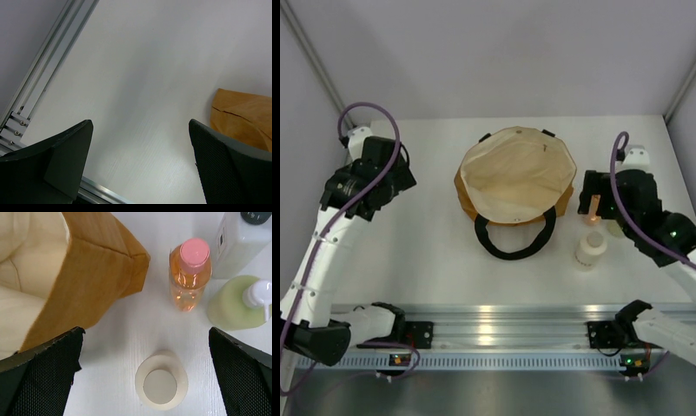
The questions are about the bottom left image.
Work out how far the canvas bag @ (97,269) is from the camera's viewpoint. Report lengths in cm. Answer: 19.5
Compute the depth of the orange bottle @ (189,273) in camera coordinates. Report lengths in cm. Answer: 22.6
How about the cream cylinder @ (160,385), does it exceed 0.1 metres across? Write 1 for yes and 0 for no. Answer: 0
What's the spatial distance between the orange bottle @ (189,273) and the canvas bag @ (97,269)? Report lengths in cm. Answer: 9.9
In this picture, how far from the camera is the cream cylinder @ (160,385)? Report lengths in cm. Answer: 23.4
